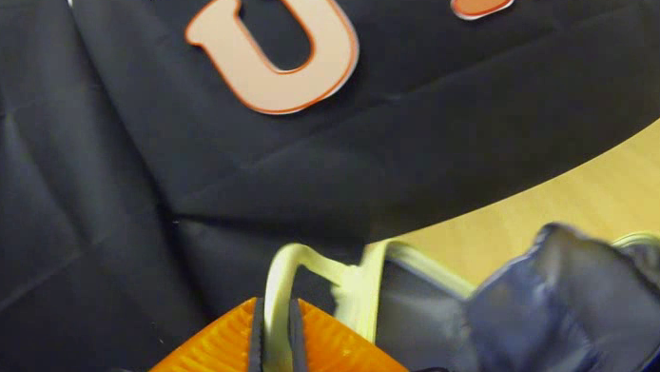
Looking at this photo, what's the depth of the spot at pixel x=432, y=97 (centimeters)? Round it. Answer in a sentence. The distance between the lens and the spot at pixel x=432, y=97 is 52 cm.
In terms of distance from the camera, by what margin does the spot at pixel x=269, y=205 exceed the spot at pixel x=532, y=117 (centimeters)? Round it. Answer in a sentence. The spot at pixel x=269, y=205 is more remote from the camera than the spot at pixel x=532, y=117 by 22 cm.
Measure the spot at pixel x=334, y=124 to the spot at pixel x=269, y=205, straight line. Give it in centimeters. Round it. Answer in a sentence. The estimated distance from the spot at pixel x=269, y=205 to the spot at pixel x=334, y=124 is 28 cm.
